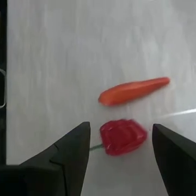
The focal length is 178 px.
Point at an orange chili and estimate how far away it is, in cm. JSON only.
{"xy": [134, 90], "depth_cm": 14.3}
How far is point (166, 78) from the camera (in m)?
0.14
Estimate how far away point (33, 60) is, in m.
0.19
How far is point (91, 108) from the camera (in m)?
0.16
